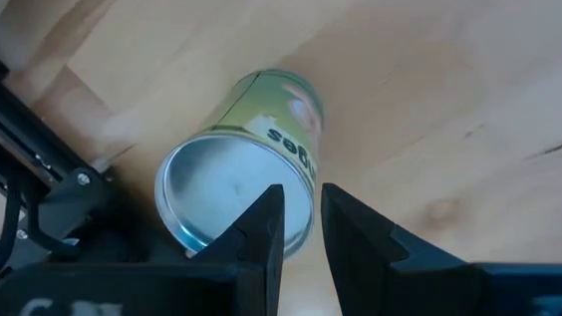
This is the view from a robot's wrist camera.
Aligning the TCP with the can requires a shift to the left.
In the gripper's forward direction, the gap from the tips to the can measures 0.038 m.
